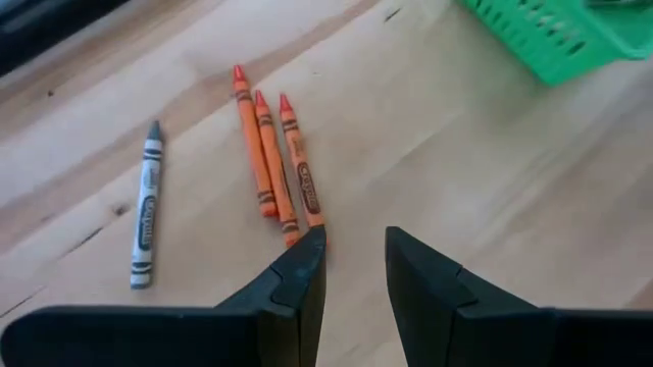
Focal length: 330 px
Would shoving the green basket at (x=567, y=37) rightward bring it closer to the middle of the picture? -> no
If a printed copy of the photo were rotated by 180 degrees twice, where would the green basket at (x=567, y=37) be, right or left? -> right
